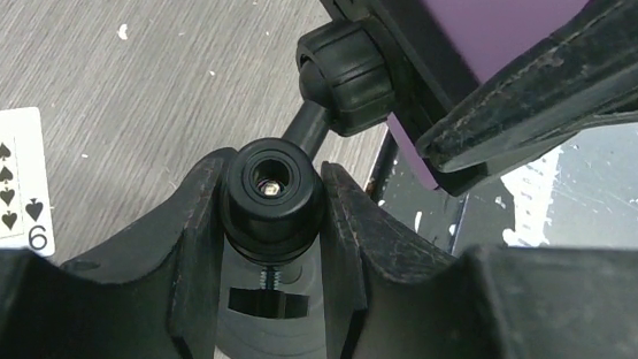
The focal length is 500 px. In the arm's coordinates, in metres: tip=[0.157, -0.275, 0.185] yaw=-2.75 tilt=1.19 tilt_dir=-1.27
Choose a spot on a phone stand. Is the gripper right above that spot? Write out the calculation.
Phone stand: pixel (343, 68)
Where the gripper would land: (267, 170)
Gap right in the image ≈ 0.008 m
Gap up in the image ≈ 0.016 m
Image right, in the arm's axes = (cos(yaw), sin(yaw)) = (cos(-2.75), sin(-2.75)) = (-0.924, -0.382)
Image up, in the arm's axes = (-sin(yaw), cos(yaw)) = (0.382, -0.924)
Move = gap right × image right + gap up × image up = 0.008 × (-0.924, -0.382) + 0.016 × (0.382, -0.924) = (-0.001, -0.018) m
New position = tip + move = (0.157, -0.275) + (-0.001, -0.018) = (0.156, -0.293) m
Distance to move = √((-0.001)² + (-0.018)²) = 0.018 m
Lined up (within 0.02 m)? 0.018 < 0.02, so yes
